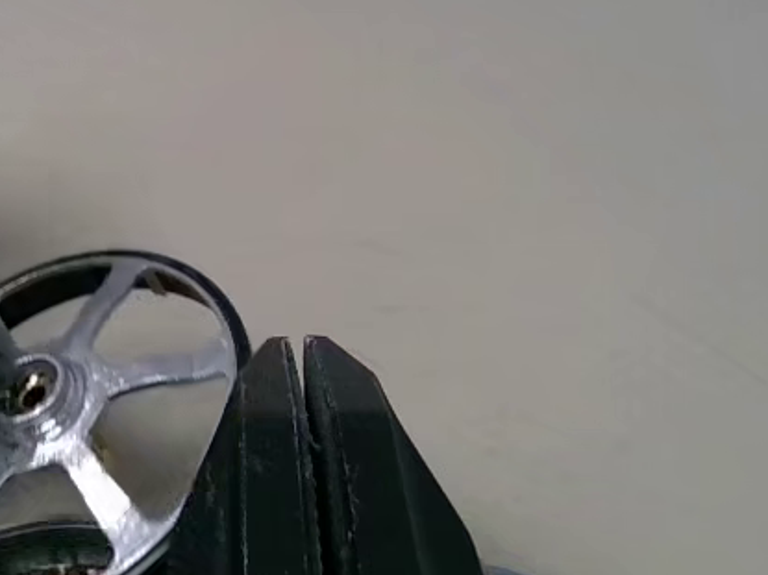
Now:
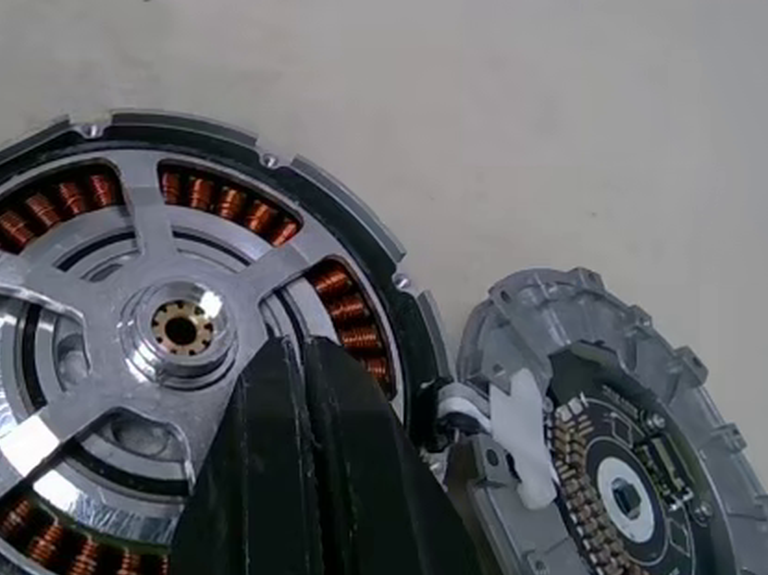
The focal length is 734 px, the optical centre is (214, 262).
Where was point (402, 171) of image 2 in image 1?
hidden
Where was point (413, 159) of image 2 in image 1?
hidden
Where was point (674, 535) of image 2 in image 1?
out of view
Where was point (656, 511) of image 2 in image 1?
out of view
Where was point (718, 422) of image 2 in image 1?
out of view
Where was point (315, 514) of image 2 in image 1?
on the gripper
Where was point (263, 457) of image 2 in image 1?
on the gripper
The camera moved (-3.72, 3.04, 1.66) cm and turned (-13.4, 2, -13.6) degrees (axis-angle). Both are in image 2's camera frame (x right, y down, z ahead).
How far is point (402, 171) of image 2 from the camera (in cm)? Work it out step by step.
Match in image 1: hidden, so can't triangulate
Depth by eye ≈ 17.4 cm
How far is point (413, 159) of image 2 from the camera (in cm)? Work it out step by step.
Match in image 1: hidden, so can't triangulate
Depth by eye ≈ 17.7 cm
